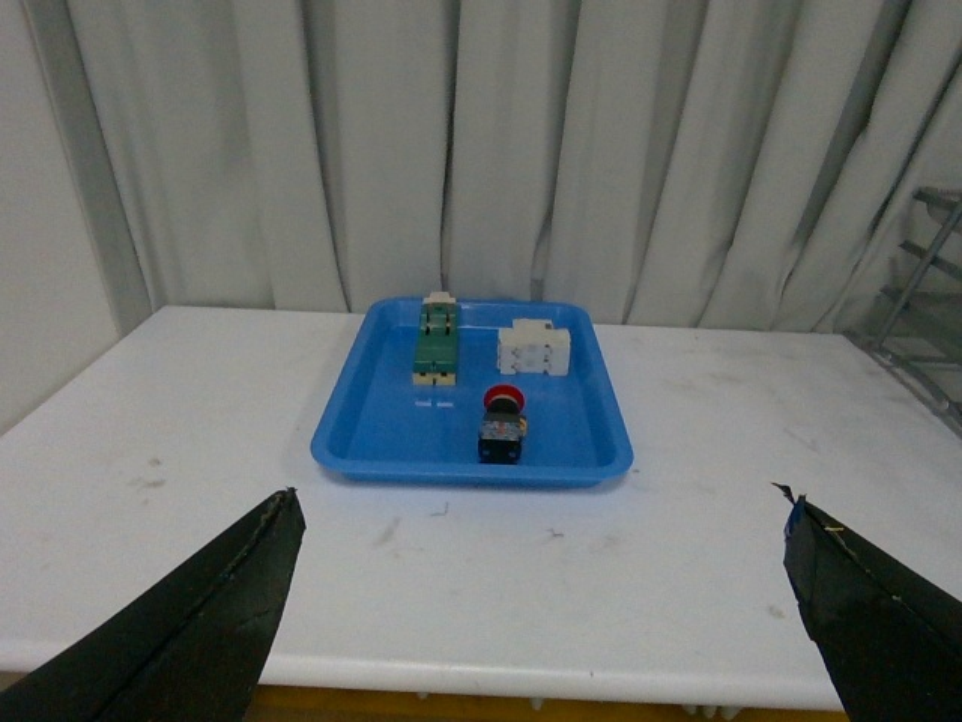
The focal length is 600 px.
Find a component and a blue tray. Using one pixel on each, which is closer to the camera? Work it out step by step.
Component: at (532, 346), depth ≈ 62.7 cm
Blue tray: at (385, 429), depth ≈ 55.1 cm
Depths: 55.1 < 62.7
Answer: blue tray
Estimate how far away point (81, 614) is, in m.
0.38
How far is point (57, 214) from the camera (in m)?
0.59
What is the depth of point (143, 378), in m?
0.62
